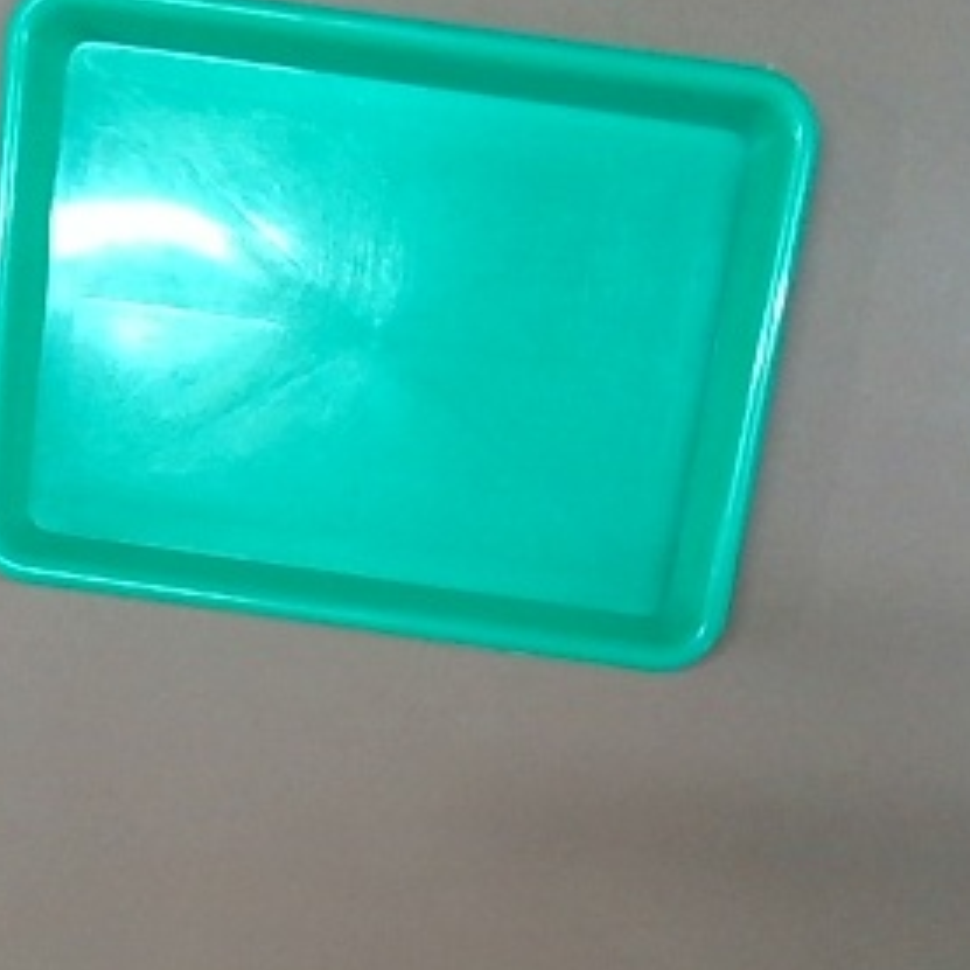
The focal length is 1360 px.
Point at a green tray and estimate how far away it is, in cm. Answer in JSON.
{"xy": [386, 313], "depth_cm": 59.6}
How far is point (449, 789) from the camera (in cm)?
64.3
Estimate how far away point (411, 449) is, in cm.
60.8
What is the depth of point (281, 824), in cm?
64.9
